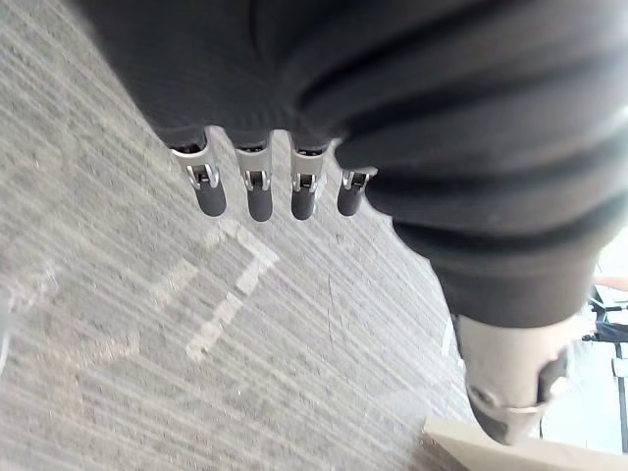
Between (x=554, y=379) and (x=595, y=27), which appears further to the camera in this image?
(x=554, y=379)

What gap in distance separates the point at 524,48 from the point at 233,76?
52 millimetres

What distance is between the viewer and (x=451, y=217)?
0.056m

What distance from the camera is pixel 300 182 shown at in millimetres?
190

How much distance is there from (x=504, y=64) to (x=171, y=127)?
89 millimetres

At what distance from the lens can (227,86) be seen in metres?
0.067

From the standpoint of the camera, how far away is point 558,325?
66 mm

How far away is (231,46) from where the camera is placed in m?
0.056

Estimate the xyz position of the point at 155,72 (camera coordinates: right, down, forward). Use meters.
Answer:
(-0.039, -0.041, 0.070)

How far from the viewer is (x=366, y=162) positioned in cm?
6.0

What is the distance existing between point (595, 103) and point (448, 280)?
3.9 cm

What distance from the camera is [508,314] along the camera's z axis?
0.064 metres

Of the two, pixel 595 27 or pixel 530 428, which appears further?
pixel 530 428

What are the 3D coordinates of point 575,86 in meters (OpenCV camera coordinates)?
(0.034, -0.021, 0.040)

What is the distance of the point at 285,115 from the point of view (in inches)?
2.54

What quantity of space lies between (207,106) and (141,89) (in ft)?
0.062

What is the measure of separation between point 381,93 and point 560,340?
68 millimetres

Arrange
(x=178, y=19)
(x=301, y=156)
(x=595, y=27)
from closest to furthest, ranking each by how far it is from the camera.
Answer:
(x=595, y=27)
(x=178, y=19)
(x=301, y=156)

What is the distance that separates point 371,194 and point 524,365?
0.185ft

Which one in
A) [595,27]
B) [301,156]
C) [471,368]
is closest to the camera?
[595,27]

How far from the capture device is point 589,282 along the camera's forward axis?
0.061m

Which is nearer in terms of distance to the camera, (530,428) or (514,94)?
(514,94)

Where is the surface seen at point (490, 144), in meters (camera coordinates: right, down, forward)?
(0.026, -0.015, 0.045)
